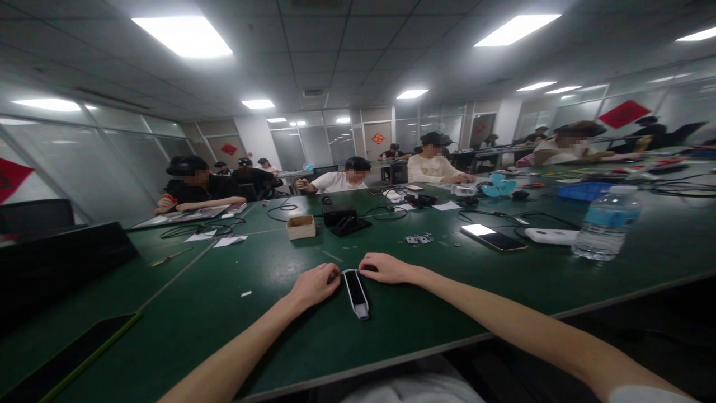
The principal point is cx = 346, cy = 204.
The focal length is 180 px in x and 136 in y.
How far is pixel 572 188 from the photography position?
31.66 inches

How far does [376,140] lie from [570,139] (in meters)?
4.732

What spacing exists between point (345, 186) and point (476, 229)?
1013 millimetres

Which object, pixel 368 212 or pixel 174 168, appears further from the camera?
pixel 174 168

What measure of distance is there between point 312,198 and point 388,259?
99.8cm

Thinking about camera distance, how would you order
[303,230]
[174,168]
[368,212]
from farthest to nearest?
[174,168]
[368,212]
[303,230]

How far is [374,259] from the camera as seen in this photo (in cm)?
41.0

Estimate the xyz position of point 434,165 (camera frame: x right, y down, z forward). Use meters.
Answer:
(0.791, -0.468, 1.601)

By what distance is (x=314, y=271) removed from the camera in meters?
0.387

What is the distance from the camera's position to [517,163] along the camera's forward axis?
6.859 ft

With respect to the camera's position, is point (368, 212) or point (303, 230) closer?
point (303, 230)

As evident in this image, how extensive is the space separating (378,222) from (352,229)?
0.128 metres

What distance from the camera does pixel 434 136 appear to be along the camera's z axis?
56.04 inches

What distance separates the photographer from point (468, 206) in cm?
82.2

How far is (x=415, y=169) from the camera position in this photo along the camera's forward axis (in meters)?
1.583

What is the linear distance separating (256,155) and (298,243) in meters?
6.266

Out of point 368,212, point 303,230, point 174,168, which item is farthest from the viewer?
point 174,168

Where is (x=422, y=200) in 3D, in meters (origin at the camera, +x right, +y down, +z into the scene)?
(0.395, -0.028, 0.921)

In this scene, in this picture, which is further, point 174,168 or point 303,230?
point 174,168

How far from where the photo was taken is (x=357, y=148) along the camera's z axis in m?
5.606

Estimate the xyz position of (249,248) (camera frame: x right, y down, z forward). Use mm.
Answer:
(-352, 210, 640)

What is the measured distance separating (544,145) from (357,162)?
1975 millimetres

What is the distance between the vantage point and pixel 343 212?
72.8 cm
